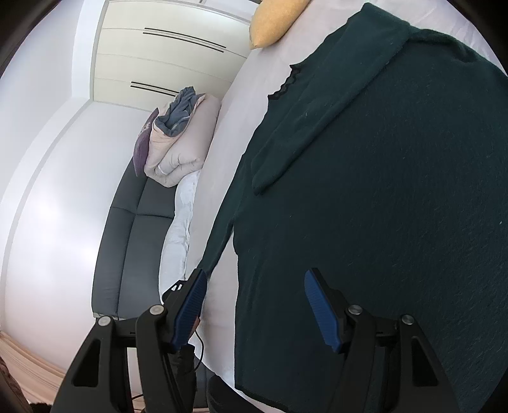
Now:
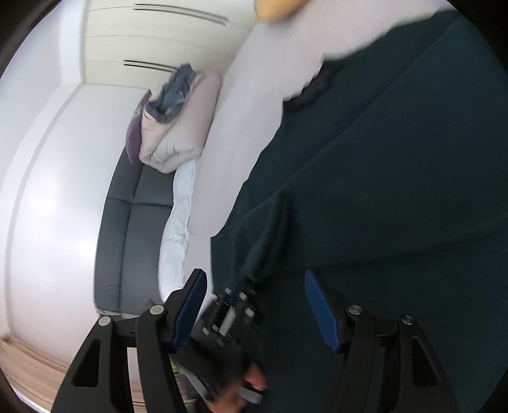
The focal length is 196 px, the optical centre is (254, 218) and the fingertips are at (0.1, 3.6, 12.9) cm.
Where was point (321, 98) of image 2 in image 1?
[289, 87]
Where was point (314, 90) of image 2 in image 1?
[286, 84]
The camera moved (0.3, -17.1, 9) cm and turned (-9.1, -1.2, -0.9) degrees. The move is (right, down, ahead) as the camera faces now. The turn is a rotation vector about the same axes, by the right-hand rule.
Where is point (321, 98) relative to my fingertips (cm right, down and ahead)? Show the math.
Same point in image 1: (289, 87)
Lens distortion: too large to triangulate
Depth by eye ≈ 18.7 cm
Right of the camera ≈ 7.9 cm
Down from the camera ≈ -14.1 cm
From the fingertips = (right, down, depth) − fingertips = (7.9, -14.1, 18.7) − (0.1, 3.6, 12.9) = (7.8, -17.7, 5.8) cm
Would closing now pinch that exact spot? no
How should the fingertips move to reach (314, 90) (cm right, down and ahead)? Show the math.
Same point in image 1: (286, 84)
Lens distortion: too large to triangulate
Depth by eye ≈ 19.9 cm
Right of the camera ≈ 7.5 cm
Down from the camera ≈ -16.1 cm
From the fingertips = (right, down, depth) − fingertips = (7.5, -16.1, 19.9) − (0.1, 3.6, 12.9) = (7.4, -19.7, 7.0) cm
Would closing now pinch that exact spot? no
